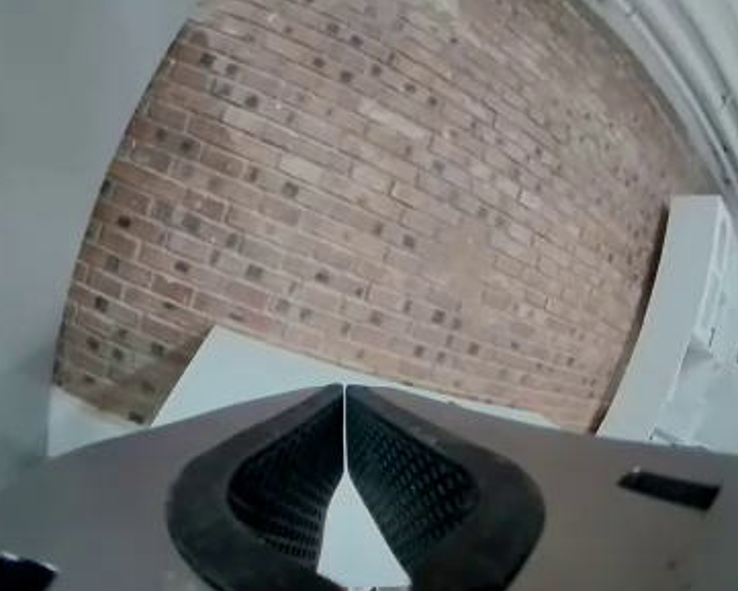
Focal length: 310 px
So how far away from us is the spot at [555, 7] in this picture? 32.5 inches
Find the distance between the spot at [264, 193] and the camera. 27.6 inches
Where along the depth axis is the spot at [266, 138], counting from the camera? 26.3 inches
